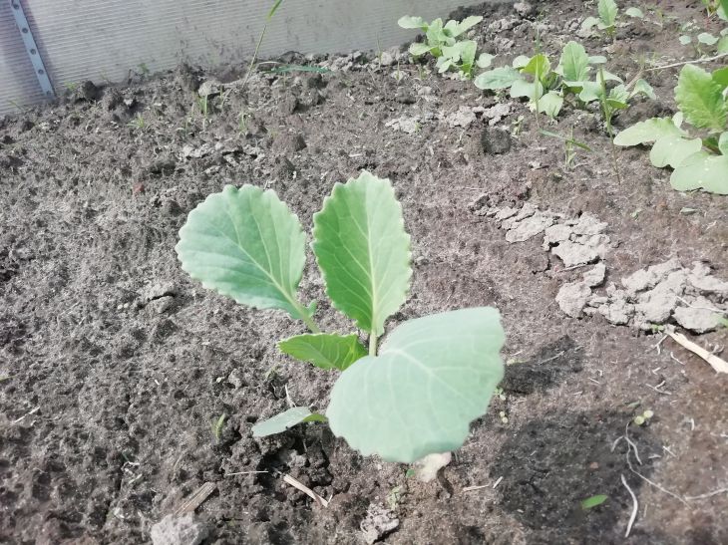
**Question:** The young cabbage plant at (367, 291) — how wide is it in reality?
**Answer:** 18.1 cm

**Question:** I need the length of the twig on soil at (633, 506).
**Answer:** 3.2 cm

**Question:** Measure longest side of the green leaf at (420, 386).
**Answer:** 8.5 cm

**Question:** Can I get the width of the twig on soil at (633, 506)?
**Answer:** 0.3 cm

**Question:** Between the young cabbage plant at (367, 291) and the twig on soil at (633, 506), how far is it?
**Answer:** 18.0 cm

